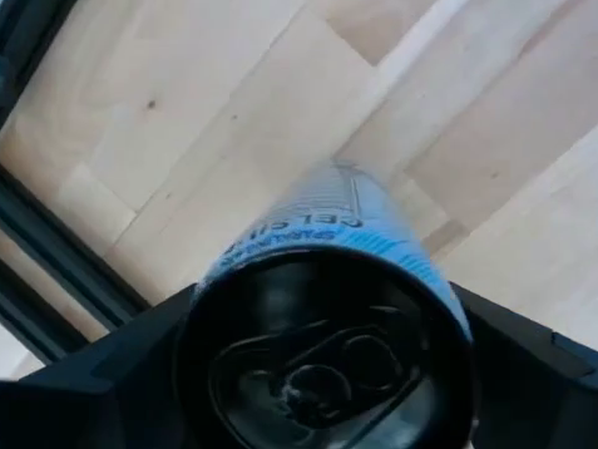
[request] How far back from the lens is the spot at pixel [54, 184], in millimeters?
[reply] That's 236mm.
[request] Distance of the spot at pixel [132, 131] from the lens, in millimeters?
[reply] 222mm or so.
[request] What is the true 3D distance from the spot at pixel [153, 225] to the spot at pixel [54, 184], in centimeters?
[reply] I get 6.7cm.
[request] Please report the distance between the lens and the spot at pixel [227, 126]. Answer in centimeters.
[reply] About 21.5cm from the camera.
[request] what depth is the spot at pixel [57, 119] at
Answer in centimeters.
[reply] The camera is 22.6cm from the spot at pixel [57, 119].
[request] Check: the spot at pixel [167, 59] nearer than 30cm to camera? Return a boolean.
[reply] true
